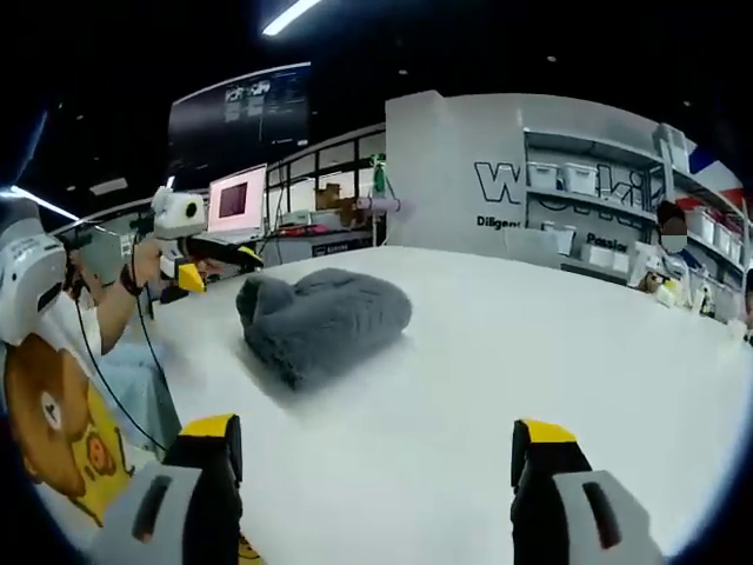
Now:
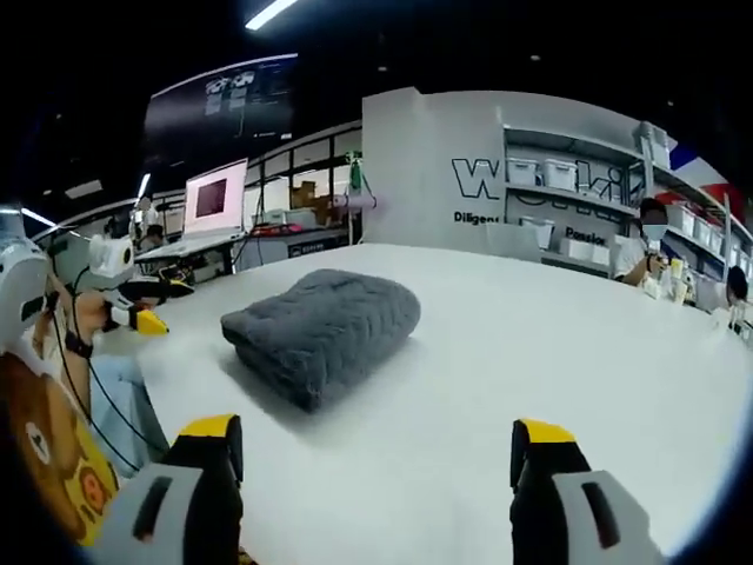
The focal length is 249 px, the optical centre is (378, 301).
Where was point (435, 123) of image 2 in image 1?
[457, 126]
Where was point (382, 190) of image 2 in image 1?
[406, 193]
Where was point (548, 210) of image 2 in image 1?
[570, 215]
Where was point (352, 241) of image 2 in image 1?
[375, 243]
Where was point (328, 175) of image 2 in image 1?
[353, 178]
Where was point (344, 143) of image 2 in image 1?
[369, 145]
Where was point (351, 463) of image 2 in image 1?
[324, 439]
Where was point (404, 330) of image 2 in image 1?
[393, 327]
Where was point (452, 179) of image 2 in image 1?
[475, 183]
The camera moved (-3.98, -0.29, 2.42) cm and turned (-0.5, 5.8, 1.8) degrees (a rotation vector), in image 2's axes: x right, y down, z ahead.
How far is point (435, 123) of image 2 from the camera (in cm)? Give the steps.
In image 1: (457, 126)
Lens distortion: too large to triangulate
Depth by eye ~ 226.6 cm
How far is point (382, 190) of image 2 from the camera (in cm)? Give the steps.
In image 1: (406, 193)
Lens distortion: too large to triangulate
Depth by eye ~ 280.4 cm
